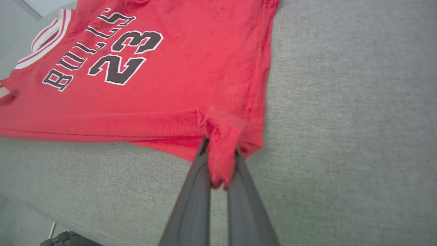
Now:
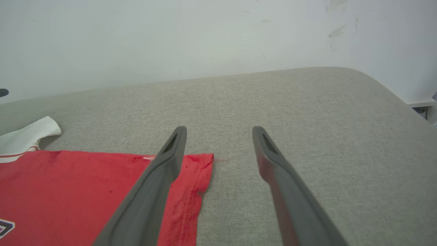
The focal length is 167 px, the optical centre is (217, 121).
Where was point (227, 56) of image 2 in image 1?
out of view
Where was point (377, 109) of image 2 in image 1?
out of view
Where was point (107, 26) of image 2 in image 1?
out of view
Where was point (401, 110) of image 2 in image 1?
out of view
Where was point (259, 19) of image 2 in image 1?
out of view
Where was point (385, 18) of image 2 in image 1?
out of view
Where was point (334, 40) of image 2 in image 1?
out of view
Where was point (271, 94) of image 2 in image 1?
out of view
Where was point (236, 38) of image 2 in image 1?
out of view
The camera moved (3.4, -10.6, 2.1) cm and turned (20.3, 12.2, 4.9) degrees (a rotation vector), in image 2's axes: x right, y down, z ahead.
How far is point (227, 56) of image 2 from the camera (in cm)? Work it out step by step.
Same point in image 1: out of view, so can't triangulate
Depth ≈ 51.6 cm
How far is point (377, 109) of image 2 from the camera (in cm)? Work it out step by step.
Same point in image 1: out of view, so can't triangulate
Depth ≈ 25.1 cm
